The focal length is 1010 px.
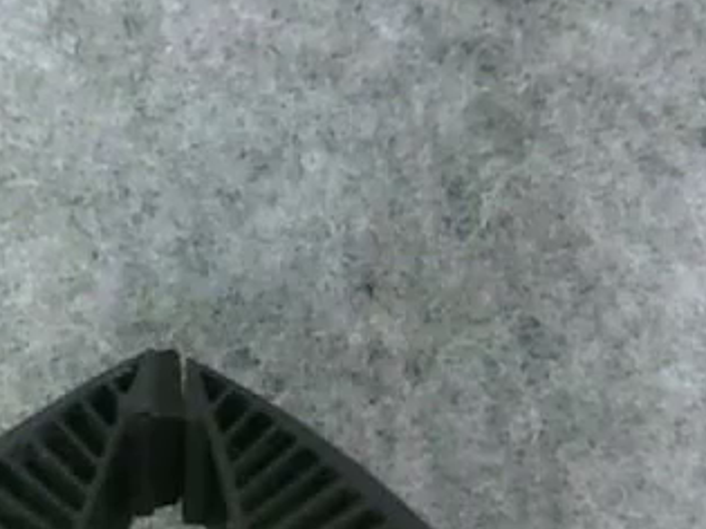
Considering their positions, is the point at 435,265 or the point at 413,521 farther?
the point at 435,265

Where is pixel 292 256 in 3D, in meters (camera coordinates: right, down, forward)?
(-0.009, -0.001, 0.142)

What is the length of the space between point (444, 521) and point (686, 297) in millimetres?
48

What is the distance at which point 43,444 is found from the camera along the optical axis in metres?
0.105

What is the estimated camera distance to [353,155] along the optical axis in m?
0.145

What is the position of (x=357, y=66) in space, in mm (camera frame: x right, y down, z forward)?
(1, -29, 147)

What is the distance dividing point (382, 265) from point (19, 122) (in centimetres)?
5.5

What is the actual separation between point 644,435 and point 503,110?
50 mm

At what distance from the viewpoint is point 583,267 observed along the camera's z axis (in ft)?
0.491

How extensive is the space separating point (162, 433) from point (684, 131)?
9.0 centimetres

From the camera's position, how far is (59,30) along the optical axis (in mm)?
139

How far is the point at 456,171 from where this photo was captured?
0.484 feet

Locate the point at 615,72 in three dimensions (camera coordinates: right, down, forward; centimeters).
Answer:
(3.9, -2.8, 15.4)

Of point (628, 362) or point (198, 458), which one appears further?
point (628, 362)

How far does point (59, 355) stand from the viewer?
13.5cm

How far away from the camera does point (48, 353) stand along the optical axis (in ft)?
0.442

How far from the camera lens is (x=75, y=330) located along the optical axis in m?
0.136

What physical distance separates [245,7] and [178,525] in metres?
0.073

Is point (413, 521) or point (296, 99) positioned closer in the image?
point (413, 521)

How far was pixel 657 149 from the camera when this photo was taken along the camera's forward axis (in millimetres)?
154

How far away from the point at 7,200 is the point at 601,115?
0.087 m
